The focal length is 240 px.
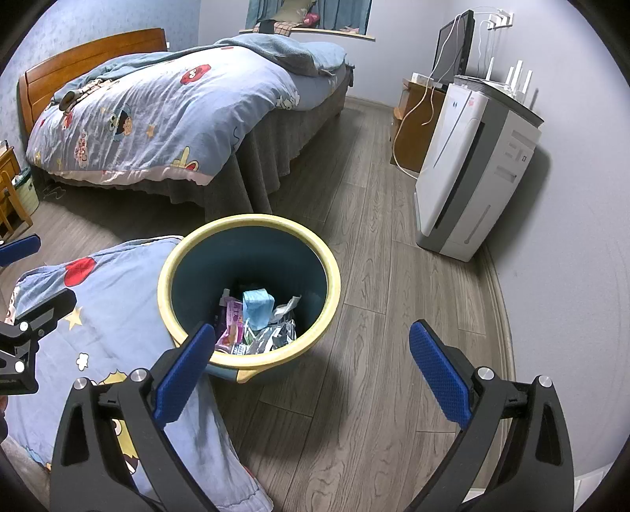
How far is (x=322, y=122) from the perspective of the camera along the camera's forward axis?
115.0cm

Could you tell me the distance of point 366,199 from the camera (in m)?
0.96

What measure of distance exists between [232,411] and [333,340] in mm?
284

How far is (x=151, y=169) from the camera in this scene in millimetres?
423

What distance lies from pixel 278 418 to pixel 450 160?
2.670ft

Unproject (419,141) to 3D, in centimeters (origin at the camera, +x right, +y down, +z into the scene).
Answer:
(56.6, -61.4, 107.6)

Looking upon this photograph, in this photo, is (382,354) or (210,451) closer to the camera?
(210,451)

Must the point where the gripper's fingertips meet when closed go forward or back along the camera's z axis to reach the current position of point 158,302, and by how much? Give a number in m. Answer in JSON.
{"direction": "forward", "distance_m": 0.143}

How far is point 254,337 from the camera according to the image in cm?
44.5

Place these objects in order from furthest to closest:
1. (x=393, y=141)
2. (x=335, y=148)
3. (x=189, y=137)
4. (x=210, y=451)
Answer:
(x=335, y=148) → (x=393, y=141) → (x=189, y=137) → (x=210, y=451)

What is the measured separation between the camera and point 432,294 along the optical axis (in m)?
0.67

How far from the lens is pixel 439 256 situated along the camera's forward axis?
0.78m

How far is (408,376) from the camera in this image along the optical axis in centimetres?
49.6

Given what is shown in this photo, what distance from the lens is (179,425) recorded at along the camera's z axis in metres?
0.20

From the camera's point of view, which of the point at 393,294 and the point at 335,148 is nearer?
the point at 393,294

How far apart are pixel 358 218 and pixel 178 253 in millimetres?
662

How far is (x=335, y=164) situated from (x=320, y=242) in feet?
2.92

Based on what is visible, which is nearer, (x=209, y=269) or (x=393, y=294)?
(x=209, y=269)

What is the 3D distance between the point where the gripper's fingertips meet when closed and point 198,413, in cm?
24.3

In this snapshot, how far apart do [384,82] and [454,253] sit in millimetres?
2427

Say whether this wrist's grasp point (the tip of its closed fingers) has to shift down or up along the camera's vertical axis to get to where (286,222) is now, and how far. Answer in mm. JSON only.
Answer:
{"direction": "up", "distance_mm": 96}

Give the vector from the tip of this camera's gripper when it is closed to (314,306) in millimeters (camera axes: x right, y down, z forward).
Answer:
(3, 49, 293)

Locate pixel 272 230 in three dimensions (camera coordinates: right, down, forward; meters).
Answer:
(-0.067, -0.047, 0.409)

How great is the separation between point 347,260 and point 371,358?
0.30m

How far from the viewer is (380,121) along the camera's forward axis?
1.92 metres

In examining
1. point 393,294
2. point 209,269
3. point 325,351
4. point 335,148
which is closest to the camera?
point 209,269

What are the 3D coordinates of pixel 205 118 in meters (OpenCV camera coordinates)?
(-0.178, -0.234, 0.330)
